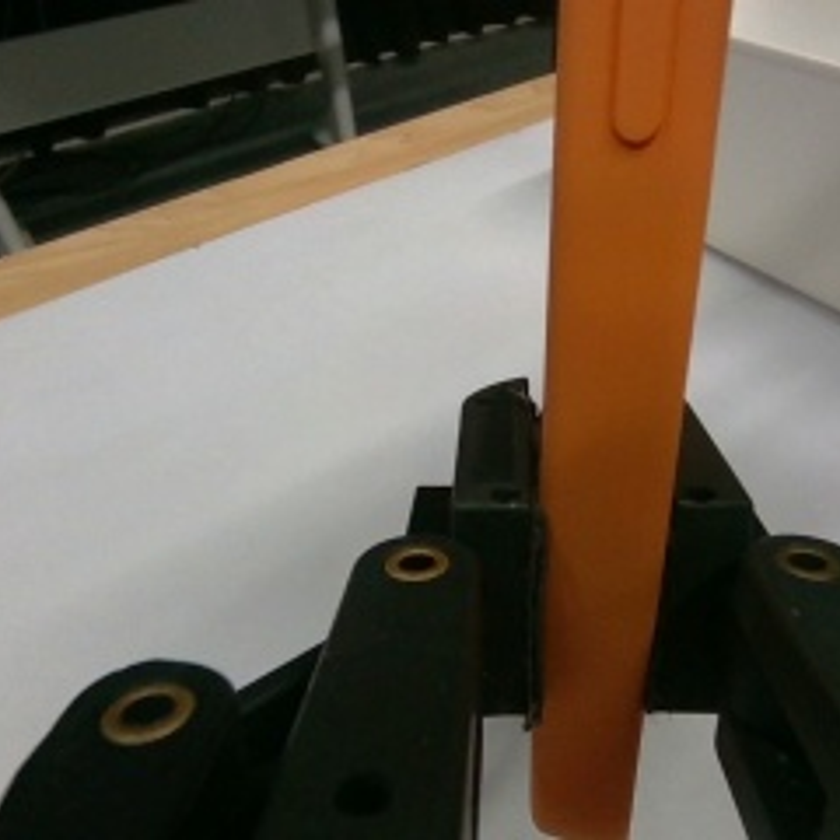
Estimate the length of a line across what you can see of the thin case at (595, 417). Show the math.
Actual size ≈ 1.3 cm
Edges: (545, 415), (685, 421)
Size in pixels = √((685 − 545)² + (421 − 415)²) = 140 px
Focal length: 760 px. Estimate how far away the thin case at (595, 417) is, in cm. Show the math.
Distance from the camera = focal length × actual size / size in pixels = 760 × 1.3 / 140 = 7.1 cm
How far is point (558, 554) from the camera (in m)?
0.078
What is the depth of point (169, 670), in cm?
6.2
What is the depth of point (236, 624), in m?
0.217
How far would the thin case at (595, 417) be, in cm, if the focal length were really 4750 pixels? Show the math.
Distance from the camera = focal length × actual size / size in pixels = 4750 × 1.3 / 140 = 44.1 cm
